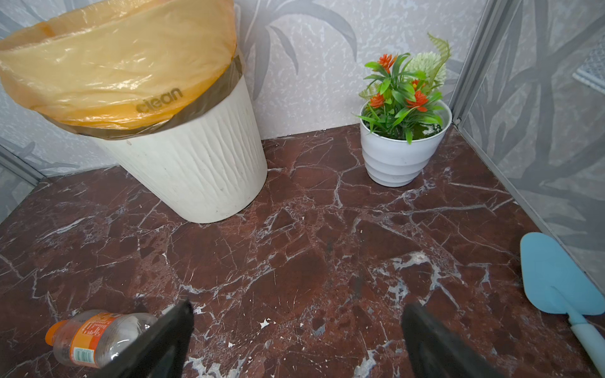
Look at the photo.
If crop_x is updated from the bottle at (87, 340)'s center x to the flowerpot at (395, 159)'s center x, does the crop move toward the left or right?
[A] right
[B] left
A
Would sliding the flowerpot a little leftward in the image bring it nearer to the bottle at (87, 340)?
[A] no
[B] yes
B
